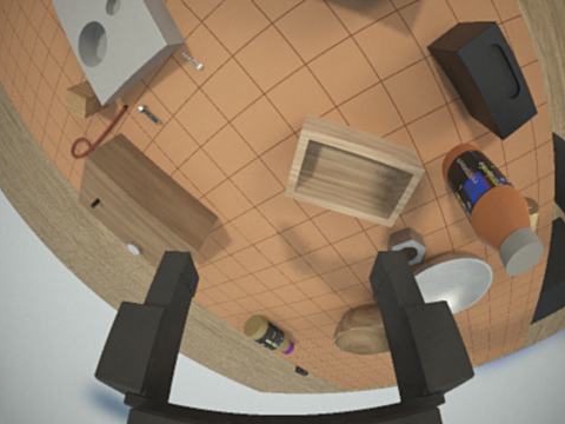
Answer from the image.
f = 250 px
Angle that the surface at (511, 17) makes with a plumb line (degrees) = 90 deg
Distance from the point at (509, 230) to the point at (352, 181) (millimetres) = 141 mm
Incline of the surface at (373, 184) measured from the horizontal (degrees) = 0 deg
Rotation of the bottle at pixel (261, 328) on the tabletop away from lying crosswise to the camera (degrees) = 51 deg
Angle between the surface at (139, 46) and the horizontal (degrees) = 0 deg
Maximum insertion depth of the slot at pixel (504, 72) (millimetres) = 4 mm
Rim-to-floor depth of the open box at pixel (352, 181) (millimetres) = 32 mm
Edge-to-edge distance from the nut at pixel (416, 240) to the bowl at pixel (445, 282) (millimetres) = 7 mm
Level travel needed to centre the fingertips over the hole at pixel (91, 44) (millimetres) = 242 mm
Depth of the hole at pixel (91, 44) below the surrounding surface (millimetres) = 23 mm
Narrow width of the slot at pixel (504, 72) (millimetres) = 14 mm
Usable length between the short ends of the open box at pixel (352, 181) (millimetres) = 85 mm
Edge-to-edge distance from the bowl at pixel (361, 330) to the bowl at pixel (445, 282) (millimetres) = 14 mm
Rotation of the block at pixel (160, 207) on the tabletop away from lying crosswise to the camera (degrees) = 43 deg
